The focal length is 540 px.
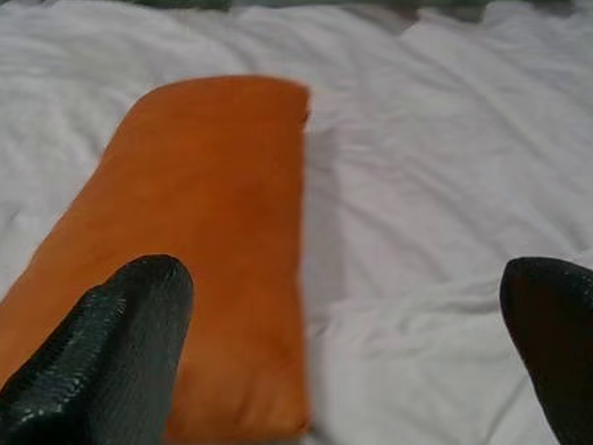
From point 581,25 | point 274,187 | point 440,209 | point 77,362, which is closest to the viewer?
point 77,362

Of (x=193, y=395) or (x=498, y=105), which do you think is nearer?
(x=193, y=395)

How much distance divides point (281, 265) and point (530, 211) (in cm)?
30.5

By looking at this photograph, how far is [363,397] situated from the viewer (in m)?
0.334

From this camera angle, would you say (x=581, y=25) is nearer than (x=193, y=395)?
No

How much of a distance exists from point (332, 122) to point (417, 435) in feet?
1.586

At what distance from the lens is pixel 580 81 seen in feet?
2.476

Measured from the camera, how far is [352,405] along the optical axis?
33.0 centimetres

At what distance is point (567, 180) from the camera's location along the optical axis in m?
0.575

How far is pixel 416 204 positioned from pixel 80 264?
1.120 feet

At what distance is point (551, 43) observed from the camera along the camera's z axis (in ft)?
2.797

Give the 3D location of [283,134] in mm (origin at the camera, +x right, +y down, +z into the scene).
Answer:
(-12, -85, 527)

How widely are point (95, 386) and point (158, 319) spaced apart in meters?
0.021

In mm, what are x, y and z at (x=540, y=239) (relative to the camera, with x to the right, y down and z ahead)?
(234, 16, 506)

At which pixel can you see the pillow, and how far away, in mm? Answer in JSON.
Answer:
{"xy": [183, 228], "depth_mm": 375}

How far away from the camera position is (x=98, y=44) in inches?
37.18

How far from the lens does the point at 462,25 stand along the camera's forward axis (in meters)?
0.921

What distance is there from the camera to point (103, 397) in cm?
6.4
